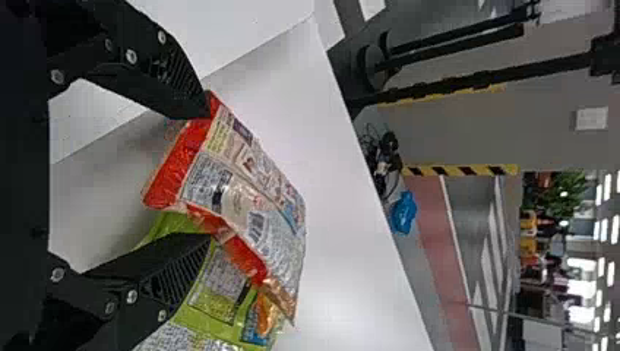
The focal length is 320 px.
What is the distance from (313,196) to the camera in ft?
1.672

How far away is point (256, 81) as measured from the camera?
1.368 ft

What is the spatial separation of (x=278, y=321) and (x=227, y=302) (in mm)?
97

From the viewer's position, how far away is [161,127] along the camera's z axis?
31.4 centimetres

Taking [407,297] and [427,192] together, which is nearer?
[407,297]

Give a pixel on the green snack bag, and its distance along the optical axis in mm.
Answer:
(222, 291), 321 mm

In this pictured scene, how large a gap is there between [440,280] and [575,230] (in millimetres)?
7810

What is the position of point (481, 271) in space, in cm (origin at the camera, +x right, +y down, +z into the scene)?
(280.3, 163.5, 530.5)

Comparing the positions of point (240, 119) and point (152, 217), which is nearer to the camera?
point (152, 217)

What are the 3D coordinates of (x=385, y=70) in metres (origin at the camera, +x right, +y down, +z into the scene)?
(0.506, -0.744, 2.284)

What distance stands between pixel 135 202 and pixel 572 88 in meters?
2.111

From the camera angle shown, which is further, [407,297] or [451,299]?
[451,299]

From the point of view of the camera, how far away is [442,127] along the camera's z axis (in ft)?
7.045

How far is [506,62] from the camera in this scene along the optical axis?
1.902m

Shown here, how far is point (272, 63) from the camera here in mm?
440

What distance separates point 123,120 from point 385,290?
2.070 feet

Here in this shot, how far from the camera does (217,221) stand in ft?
0.910

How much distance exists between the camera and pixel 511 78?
1104 mm

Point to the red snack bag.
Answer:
[249, 190]
